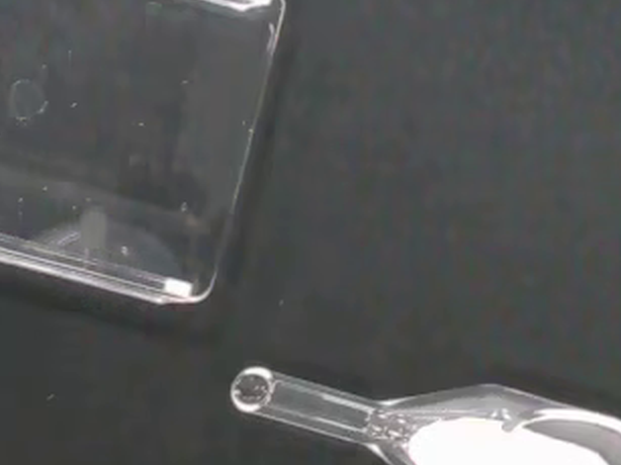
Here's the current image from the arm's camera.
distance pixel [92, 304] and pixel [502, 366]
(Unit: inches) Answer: About 4.3 in.
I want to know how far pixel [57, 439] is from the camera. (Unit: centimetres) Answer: About 30.4 cm.
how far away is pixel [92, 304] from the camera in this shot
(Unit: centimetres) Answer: About 31.6 cm.
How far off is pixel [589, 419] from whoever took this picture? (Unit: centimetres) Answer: About 30.9 cm.
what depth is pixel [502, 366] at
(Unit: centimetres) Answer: About 33.0 cm.
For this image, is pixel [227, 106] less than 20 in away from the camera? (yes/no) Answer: Yes.
